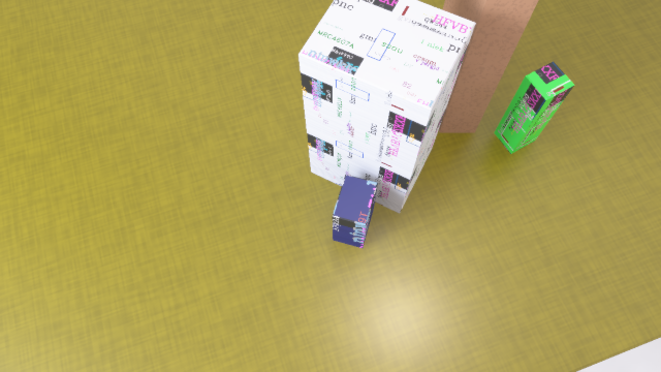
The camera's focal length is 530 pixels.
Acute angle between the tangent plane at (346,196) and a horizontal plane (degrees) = 0°
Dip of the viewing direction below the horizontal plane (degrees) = 67°
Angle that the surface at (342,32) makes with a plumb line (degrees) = 90°
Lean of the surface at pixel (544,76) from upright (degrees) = 90°
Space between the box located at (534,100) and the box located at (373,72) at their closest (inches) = 2.1 in
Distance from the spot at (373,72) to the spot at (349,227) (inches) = 4.9 in
